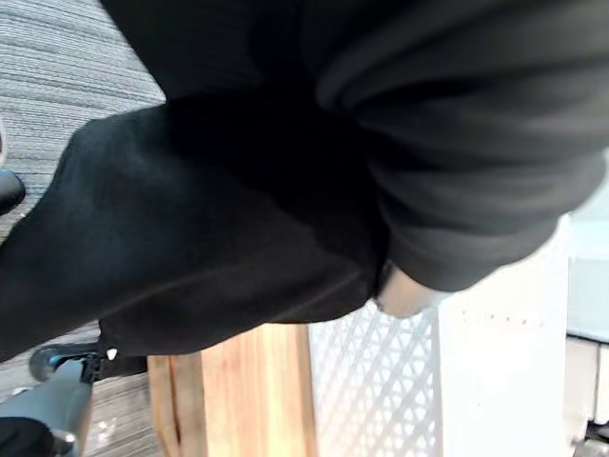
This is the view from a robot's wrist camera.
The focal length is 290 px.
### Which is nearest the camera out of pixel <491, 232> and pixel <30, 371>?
pixel <491, 232>

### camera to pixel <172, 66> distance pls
3.3 inches

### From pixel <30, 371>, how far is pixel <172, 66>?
27.4 inches

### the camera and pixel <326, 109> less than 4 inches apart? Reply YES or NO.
YES

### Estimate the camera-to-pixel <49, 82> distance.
21.7 inches

